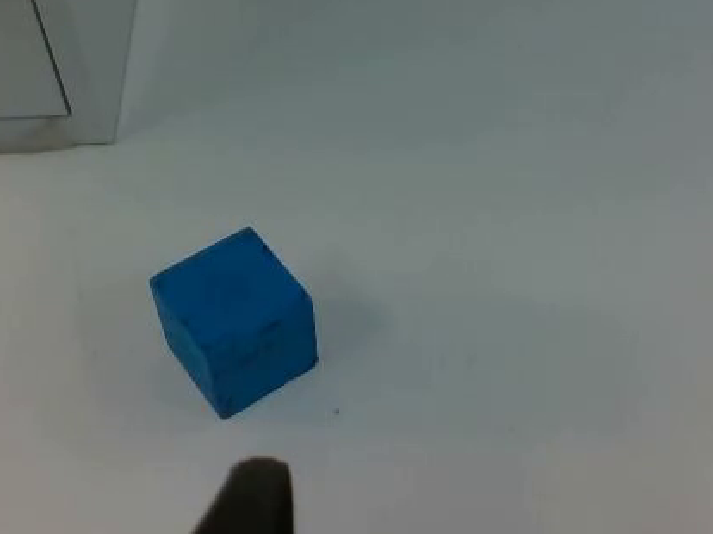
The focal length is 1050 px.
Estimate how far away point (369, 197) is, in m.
0.521
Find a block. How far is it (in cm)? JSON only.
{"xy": [235, 319], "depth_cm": 41.6}
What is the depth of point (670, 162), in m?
0.528
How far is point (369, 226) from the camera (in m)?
0.509
